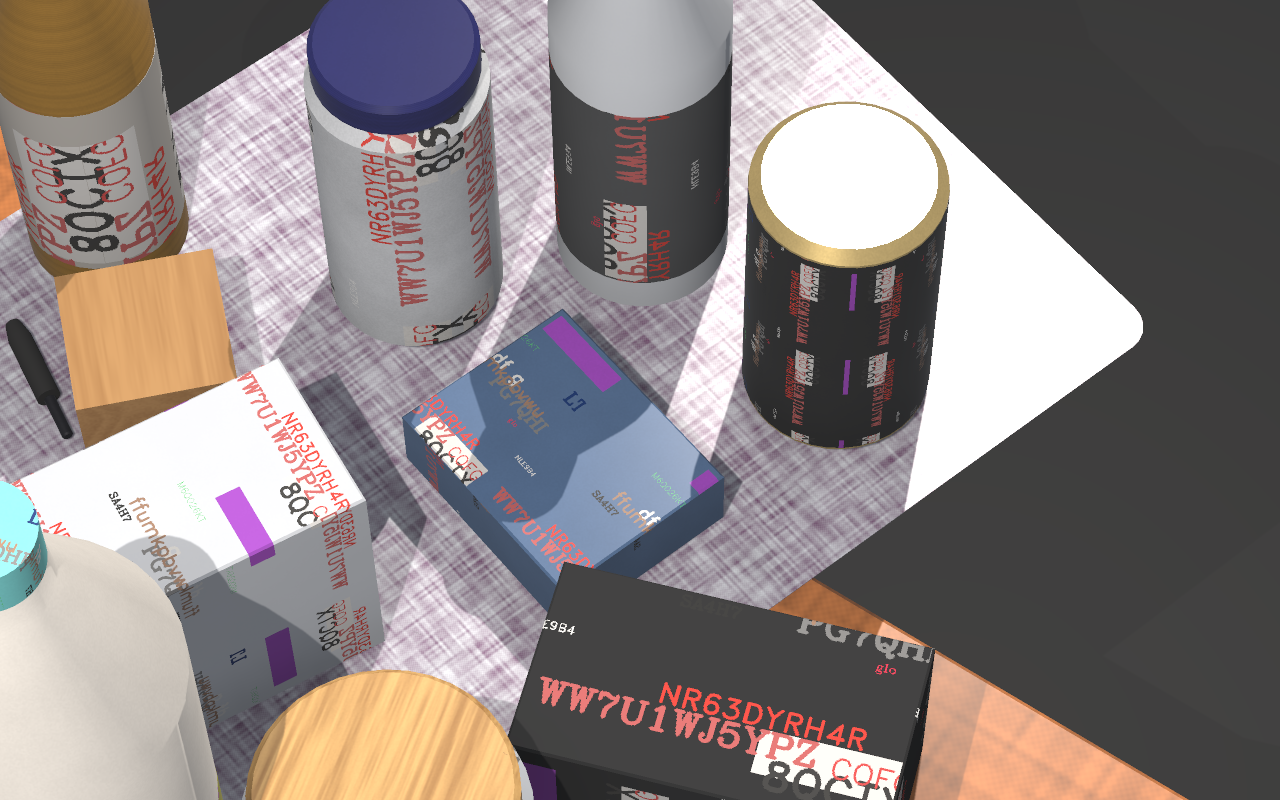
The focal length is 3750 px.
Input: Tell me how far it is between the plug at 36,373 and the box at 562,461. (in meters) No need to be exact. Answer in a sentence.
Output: The plug at 36,373 and the box at 562,461 are 0.2 m apart.
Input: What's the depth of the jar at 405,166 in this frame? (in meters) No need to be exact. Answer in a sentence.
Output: The jar at 405,166 is at a depth of 1.2 m.
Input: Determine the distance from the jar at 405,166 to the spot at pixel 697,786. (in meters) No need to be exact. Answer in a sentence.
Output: The straight-line distance between the jar at 405,166 and the spot at pixel 697,786 is 0.2 m.
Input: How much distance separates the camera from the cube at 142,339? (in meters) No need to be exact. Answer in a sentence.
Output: From where the picture was taken, the cube at 142,339 is about 1.3 m away.
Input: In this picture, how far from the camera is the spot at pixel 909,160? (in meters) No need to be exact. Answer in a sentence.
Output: The spot at pixel 909,160 sits 1.2 m from the camera.
